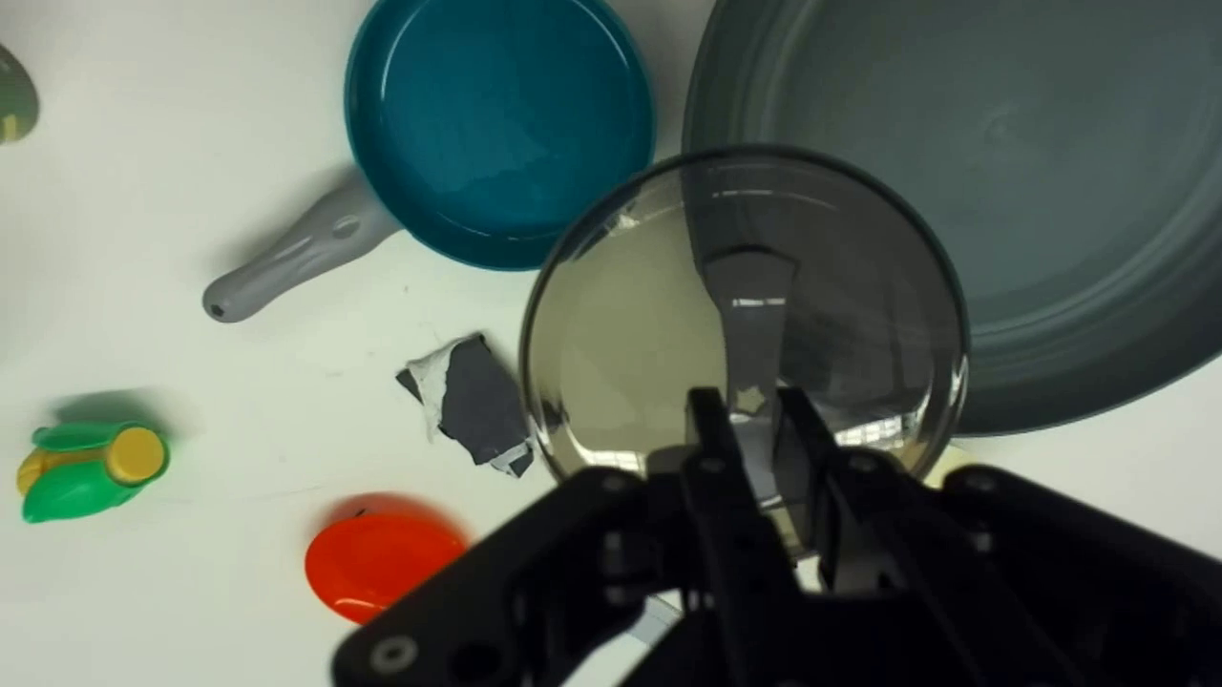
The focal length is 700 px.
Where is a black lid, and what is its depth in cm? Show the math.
Position in the image: (677, 315)
Opposite edges: (546, 267), (959, 409)
Size in the image = sqrt((959 - 546)**2 + (409 - 267)**2) = 437 px
Physical size ~ 11.1 cm
Distance = focal length * physical size / size in the image = 700 * 11.1 / 437 = 17.8 cm
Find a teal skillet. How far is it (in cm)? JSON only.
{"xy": [502, 125], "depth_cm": 28.1}
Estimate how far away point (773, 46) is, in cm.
26.2
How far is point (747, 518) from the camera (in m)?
0.104
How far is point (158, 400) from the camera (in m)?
0.358
